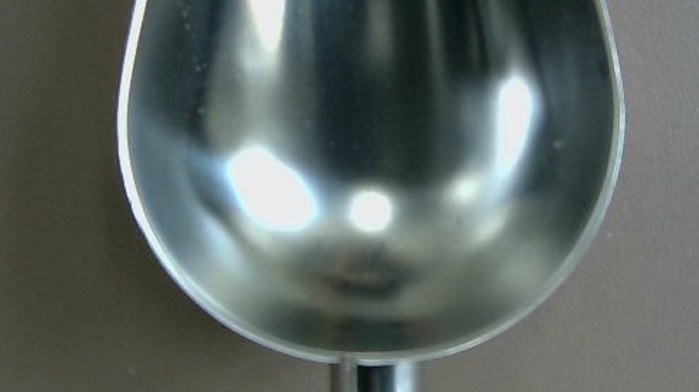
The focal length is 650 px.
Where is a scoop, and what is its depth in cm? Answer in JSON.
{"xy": [370, 119], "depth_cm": 15.6}
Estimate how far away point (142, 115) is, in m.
0.138
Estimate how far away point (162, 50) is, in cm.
14.5
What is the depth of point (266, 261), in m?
0.142
